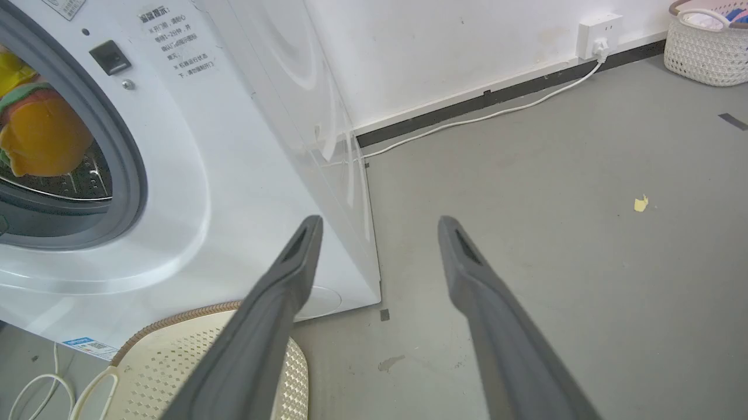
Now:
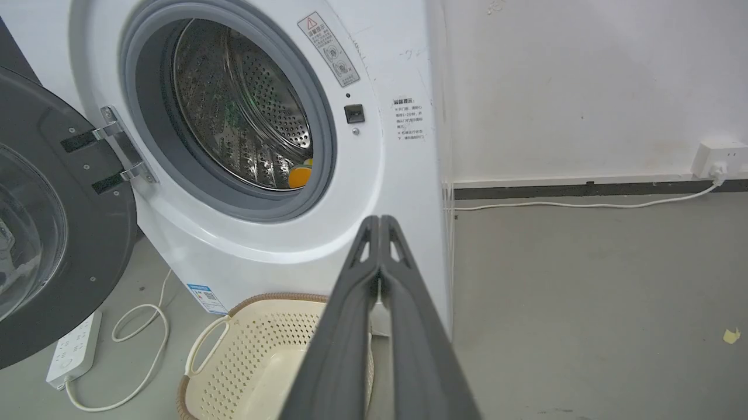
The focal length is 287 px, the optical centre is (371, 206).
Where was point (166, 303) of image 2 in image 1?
[65, 367]
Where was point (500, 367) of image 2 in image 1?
[437, 307]
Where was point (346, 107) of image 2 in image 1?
[93, 52]
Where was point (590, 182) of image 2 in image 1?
[487, 91]
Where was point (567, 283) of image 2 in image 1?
[485, 199]
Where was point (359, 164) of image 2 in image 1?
[162, 131]
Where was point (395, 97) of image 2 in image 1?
[139, 10]
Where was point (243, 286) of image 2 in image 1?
[126, 324]
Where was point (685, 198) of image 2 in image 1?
[576, 83]
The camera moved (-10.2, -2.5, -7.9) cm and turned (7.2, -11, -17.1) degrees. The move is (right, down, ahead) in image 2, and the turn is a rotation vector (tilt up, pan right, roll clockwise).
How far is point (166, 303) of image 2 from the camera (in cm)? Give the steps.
Match in image 1: (65, 367)
Lens distortion: too large to triangulate
Depth ≈ 84.1 cm
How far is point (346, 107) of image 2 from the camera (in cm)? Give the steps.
Match in image 1: (93, 52)
Lens distortion: too large to triangulate
Depth ≈ 34.4 cm
